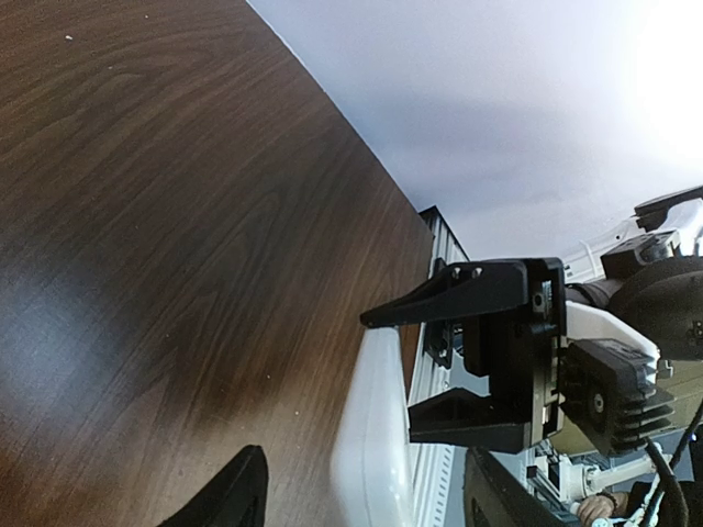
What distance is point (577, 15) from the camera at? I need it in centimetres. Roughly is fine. 39
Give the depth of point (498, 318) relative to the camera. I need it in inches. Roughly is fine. 8
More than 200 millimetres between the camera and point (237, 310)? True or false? true
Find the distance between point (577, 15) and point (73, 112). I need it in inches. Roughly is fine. 25
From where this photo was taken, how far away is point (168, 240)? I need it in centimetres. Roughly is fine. 26
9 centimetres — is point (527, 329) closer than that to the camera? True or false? false
